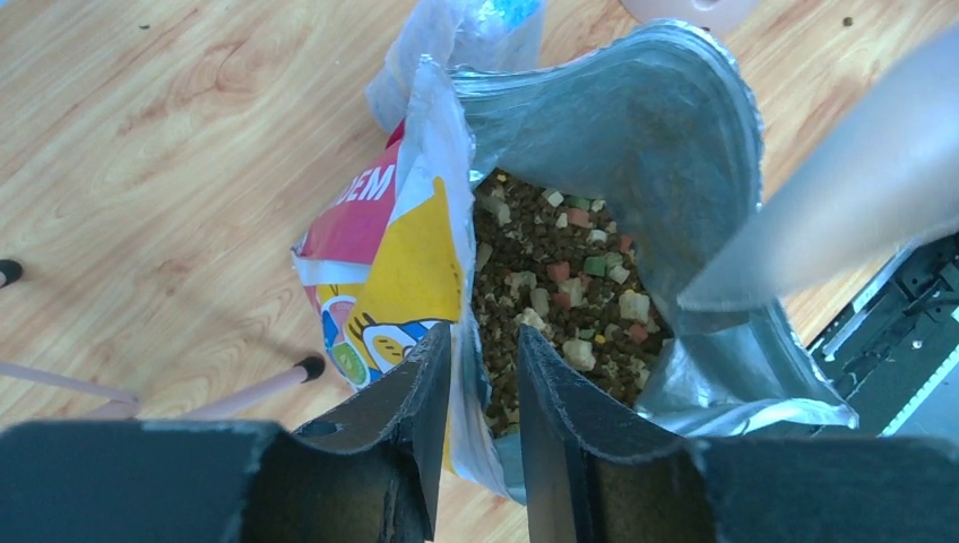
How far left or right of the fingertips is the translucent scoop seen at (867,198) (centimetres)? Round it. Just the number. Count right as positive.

9

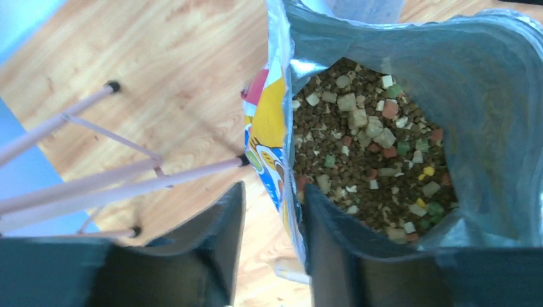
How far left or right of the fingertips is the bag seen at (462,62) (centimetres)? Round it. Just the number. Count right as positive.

12

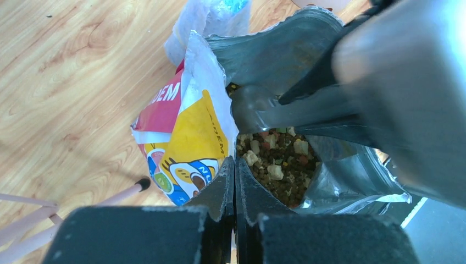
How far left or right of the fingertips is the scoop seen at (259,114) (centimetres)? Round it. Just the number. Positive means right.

2

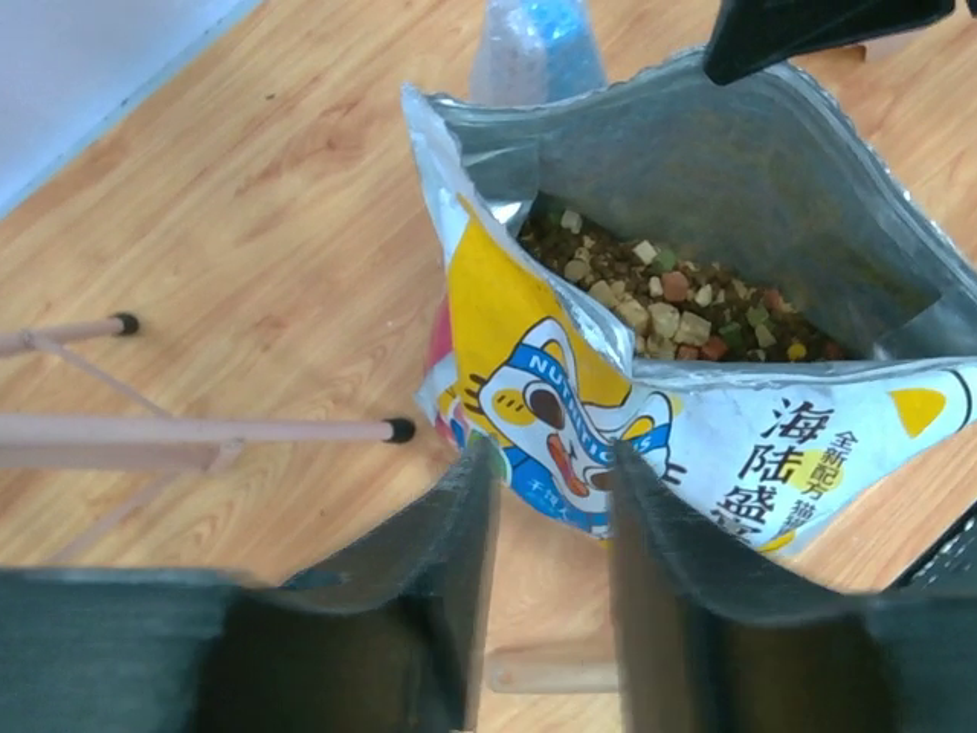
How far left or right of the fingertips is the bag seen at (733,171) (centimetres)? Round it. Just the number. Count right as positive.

8

